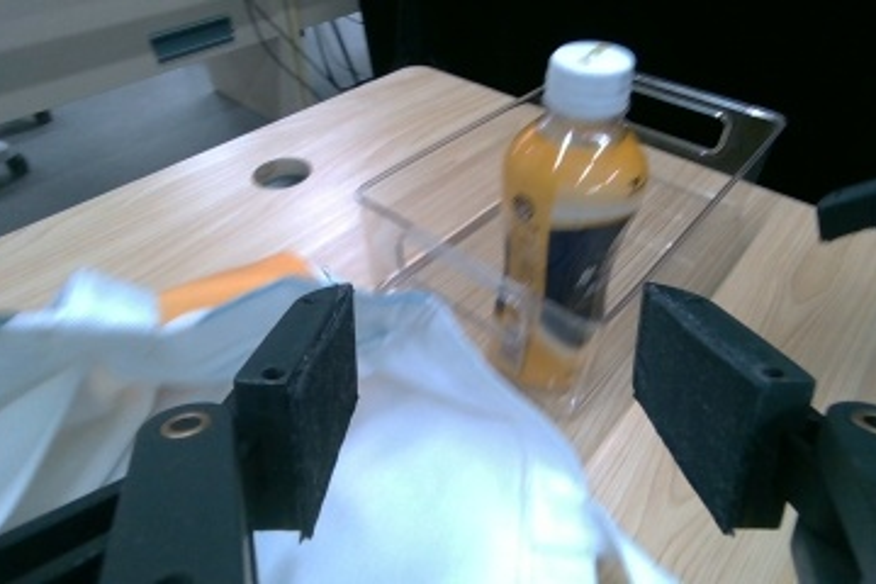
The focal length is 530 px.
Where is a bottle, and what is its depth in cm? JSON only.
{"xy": [577, 156], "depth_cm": 19.7}
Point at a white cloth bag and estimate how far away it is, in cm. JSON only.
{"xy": [458, 504], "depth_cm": 23.4}
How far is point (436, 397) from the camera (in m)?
0.255
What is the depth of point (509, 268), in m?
0.248
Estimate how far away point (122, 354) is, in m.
0.155
